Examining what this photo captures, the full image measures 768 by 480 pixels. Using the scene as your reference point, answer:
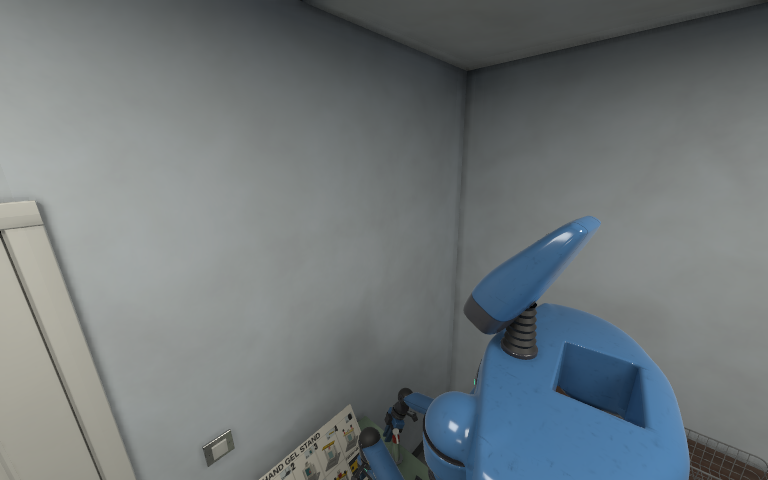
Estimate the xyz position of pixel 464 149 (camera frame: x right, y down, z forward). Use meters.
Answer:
(0.512, -0.575, 1.810)

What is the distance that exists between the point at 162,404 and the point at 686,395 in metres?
2.142

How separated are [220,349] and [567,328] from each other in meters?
1.018

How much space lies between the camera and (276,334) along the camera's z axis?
1.049m

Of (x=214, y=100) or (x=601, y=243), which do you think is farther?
(x=601, y=243)

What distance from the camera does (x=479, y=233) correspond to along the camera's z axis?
6.124ft

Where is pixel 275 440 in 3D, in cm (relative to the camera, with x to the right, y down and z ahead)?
(-43.1, 79.6, 113.0)

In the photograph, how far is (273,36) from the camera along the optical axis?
861 millimetres

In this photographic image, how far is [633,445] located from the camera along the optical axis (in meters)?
0.441

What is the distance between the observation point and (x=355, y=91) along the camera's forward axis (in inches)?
44.11

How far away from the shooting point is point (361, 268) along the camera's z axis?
1.321 metres

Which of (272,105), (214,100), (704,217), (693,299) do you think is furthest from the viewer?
(693,299)

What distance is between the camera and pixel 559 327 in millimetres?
742

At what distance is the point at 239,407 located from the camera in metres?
0.991

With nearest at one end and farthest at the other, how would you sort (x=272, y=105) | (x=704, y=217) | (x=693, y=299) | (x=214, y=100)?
(x=214, y=100) → (x=272, y=105) → (x=704, y=217) → (x=693, y=299)

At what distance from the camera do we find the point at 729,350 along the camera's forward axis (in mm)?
1214

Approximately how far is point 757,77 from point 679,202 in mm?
471

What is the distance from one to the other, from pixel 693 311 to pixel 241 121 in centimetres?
195.8

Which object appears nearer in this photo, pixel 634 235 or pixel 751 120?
pixel 751 120

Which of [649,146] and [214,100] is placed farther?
[649,146]

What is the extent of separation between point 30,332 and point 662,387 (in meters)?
1.301

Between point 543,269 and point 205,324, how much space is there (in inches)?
36.22

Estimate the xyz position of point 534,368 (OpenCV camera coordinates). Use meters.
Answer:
(0.318, 0.272, 0.602)
